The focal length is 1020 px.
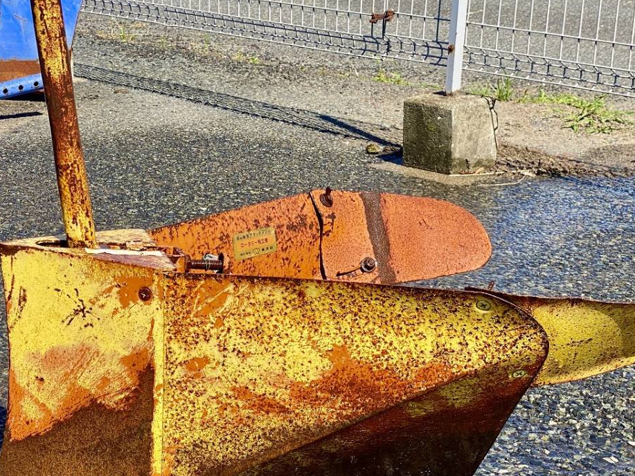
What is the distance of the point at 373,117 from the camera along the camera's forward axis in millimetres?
8383

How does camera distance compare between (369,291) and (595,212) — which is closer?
(369,291)

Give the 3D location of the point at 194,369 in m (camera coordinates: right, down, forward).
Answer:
(-0.32, 0.34, 2.64)

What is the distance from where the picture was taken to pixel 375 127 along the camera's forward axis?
8.05 metres

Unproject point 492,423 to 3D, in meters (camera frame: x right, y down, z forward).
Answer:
(0.47, 0.50, 2.75)

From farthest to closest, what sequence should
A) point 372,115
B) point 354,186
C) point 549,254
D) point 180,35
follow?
1. point 180,35
2. point 372,115
3. point 354,186
4. point 549,254

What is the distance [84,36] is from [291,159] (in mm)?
5528

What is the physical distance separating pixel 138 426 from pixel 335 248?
4.00ft

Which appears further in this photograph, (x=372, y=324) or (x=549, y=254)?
(x=549, y=254)

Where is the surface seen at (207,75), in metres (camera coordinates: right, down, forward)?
(-1.05, -1.55, 9.79)

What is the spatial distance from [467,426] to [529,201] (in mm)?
3785

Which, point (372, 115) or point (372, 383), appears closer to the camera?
point (372, 383)

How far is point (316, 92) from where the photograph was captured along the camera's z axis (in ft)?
30.3

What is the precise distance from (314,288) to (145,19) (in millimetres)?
7646

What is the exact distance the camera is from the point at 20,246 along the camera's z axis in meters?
2.62

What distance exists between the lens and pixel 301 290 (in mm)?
2626

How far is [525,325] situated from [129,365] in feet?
3.35

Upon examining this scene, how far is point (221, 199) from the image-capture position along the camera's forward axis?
6.05m

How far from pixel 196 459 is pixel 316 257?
1.12 meters

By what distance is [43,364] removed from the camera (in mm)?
2667

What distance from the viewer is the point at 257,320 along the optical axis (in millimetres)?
2645

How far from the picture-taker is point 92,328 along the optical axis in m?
2.63

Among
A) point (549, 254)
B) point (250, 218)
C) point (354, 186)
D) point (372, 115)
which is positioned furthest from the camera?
point (372, 115)
